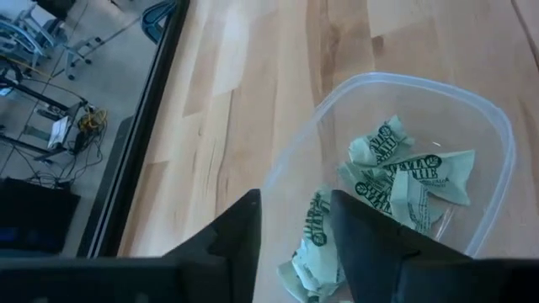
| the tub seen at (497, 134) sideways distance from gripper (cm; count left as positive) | -11.3 |
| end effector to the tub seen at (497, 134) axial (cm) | 4.6 |
